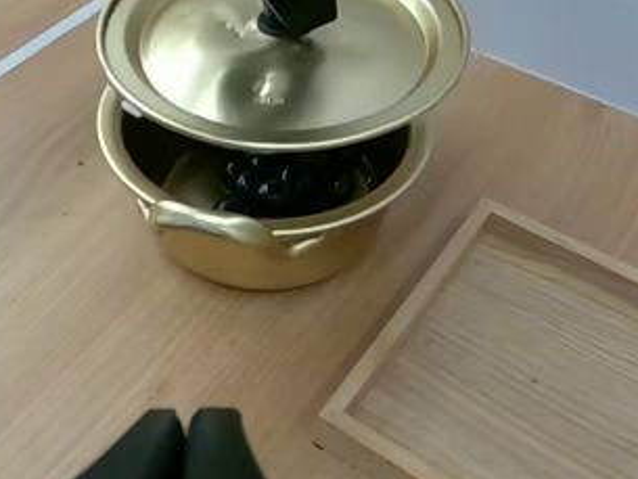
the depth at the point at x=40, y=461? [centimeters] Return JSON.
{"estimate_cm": 34.8}
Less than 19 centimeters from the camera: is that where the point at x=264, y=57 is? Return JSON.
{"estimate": false}
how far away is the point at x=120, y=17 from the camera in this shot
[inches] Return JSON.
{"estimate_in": 14.6}
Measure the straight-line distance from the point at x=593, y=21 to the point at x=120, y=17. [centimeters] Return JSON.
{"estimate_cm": 29.4}
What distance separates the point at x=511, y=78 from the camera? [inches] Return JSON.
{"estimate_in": 21.4}
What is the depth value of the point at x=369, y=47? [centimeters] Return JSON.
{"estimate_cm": 37.5}
